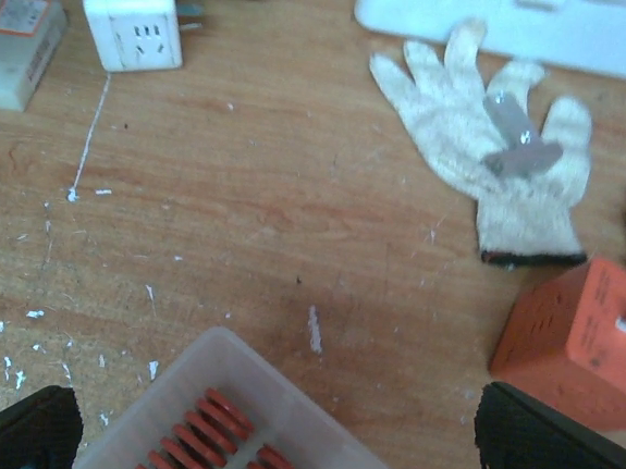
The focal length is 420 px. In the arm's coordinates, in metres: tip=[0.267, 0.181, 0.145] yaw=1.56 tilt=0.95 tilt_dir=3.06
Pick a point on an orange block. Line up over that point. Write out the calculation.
Orange block: at (562, 348)
Where the gripper would land: (257, 443)
Offset right in the image: about 0.133 m
Offset up in the image: about 0.035 m
Image right, in the arm's axes = (cos(yaw), sin(yaw)) = (cos(1.56), sin(1.56)) = (0.011, 1.000)
Image up, in the arm's axes = (-sin(yaw), cos(yaw)) = (-1.000, 0.011)
Move = offset right * image right + offset up * image up = 0.133 * (0.011, 1.000) + 0.035 * (-1.000, 0.011) = (-0.034, 0.133) m
Target = tip + move = (0.267, 0.181) + (-0.034, 0.133) = (0.233, 0.314) m
Distance to move = sqrt((-0.034)^2 + 0.133^2) = 0.137 m
Lined up before moving (within 0.02 m)? 0.137 >= 0.02, so no
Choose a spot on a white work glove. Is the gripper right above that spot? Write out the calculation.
White work glove: at (523, 218)
Where the gripper would land: (257, 443)
Offset right in the image: about 0.172 m
Offset up in the image: about 0.137 m
Image right, in the arm's axes = (cos(yaw), sin(yaw)) = (cos(1.56), sin(1.56)) = (0.011, 1.000)
Image up, in the arm's axes = (-sin(yaw), cos(yaw)) = (-1.000, 0.011)
Move = offset right * image right + offset up * image up = 0.172 * (0.011, 1.000) + 0.137 * (-1.000, 0.011) = (-0.135, 0.174) m
Target = tip + move = (0.267, 0.181) + (-0.135, 0.174) = (0.132, 0.355) m
Distance to move = sqrt((-0.135)^2 + 0.174^2) = 0.220 m
Lined up (within 0.02 m)? 0.220 >= 0.02, so no
